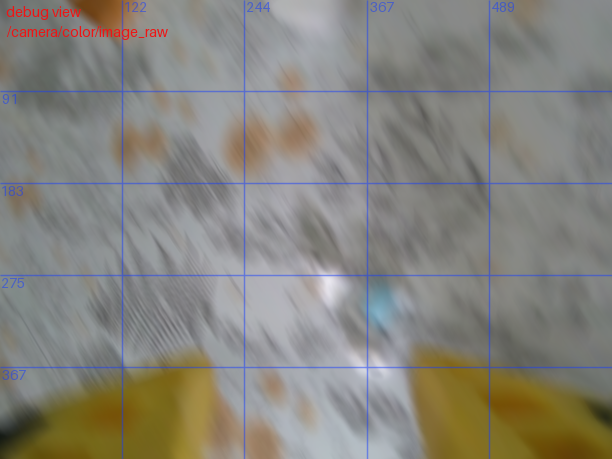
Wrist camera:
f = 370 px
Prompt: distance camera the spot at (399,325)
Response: about 19.8 centimeters

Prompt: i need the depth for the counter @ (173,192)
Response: about 30.2 centimeters

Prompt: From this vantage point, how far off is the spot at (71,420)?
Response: about 6.2 centimeters

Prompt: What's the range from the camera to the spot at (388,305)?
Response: about 19.2 centimeters

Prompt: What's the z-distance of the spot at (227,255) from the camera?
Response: about 26.5 centimeters

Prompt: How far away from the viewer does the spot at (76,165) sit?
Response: about 38.5 centimeters

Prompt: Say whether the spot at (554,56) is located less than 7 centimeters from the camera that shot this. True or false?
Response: false

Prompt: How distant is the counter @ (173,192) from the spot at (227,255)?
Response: about 8.1 centimeters

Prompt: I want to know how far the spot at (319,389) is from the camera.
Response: about 21.8 centimeters

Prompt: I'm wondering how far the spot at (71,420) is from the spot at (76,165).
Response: about 39.4 centimeters

